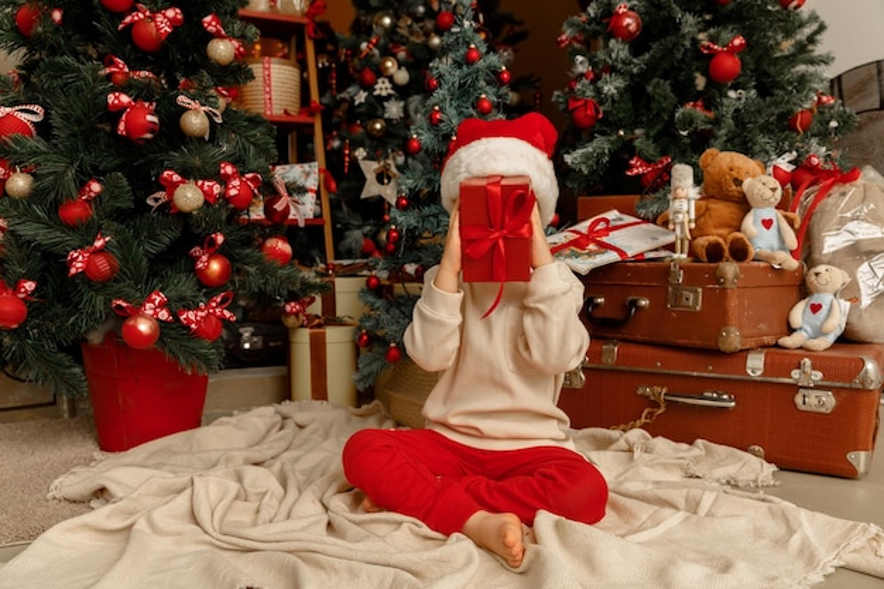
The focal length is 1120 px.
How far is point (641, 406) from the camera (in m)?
2.360
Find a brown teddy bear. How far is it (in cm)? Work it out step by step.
Location: (722, 206)
Edges: (713, 260), (730, 151)
Size in the image = sqrt((730 - 713)^2 + (260 - 151)^2) = 110 px
Physical size: about 23.6 cm
Distance from the camera = focal length * physical size / size in the image = 1120 * 23.6 / 110 = 240.3 cm
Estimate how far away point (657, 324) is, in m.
2.345
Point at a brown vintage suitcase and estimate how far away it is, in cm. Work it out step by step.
Location: (740, 399)
Edges: (565, 384), (876, 413)
Size in the image = sqrt((876 - 565)^2 + (413 - 384)^2) = 312 px
Physical size: about 62.2 cm
Distance from the camera = focal length * physical size / size in the image = 1120 * 62.2 / 312 = 223.3 cm
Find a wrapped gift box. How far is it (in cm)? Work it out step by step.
Location: (609, 242)
Edges: (550, 246), (674, 235)
Size in the image = sqrt((674 - 550)^2 + (246 - 235)^2) = 124 px
Physical size: about 27.1 cm
Distance from the camera = focal length * physical size / size in the image = 1120 * 27.1 / 124 = 244.8 cm
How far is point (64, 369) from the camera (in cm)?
226.7
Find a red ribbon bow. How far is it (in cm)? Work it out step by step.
Location: (499, 230)
Edges: (482, 317), (500, 177)
Size in the image = sqrt((500 - 482)^2 + (317 - 177)^2) = 141 px
Physical size: about 23.7 cm
Distance from the camera = focal length * physical size / size in the image = 1120 * 23.7 / 141 = 188.3 cm
